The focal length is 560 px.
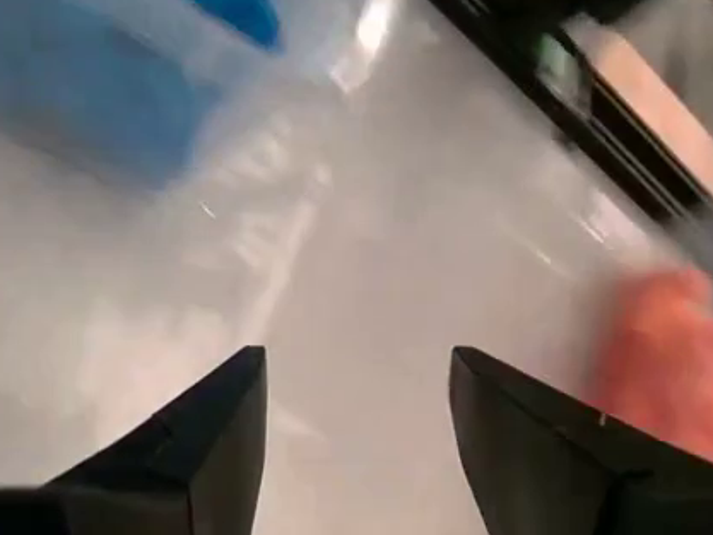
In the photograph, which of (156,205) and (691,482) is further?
(156,205)

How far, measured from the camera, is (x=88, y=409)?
239 millimetres

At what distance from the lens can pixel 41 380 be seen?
0.758 ft

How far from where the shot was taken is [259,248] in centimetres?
31.1

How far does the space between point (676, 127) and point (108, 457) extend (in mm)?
658

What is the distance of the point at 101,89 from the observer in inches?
10.90

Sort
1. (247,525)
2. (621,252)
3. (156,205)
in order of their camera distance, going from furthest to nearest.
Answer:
(621,252)
(156,205)
(247,525)

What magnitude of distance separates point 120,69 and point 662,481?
1.001ft

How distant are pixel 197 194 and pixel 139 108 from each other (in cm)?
5.4

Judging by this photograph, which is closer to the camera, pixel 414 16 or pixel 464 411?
pixel 464 411

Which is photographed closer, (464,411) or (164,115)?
(464,411)

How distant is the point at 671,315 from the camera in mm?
447

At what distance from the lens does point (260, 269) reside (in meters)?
0.309

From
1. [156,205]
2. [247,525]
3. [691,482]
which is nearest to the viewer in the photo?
[691,482]

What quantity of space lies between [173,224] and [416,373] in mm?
176

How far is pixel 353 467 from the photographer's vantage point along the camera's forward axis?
31.2 cm

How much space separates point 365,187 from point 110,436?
21.6 cm

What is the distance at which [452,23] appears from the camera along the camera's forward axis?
466 mm

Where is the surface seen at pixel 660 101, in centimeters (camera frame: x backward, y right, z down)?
(-59.2, 30.4, -16.6)

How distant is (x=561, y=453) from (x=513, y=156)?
0.428 metres

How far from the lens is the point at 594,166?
0.534m

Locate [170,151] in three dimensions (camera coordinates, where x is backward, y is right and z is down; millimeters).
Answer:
(-295, -102, -63)

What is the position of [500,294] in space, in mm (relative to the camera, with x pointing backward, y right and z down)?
(-419, 104, 20)
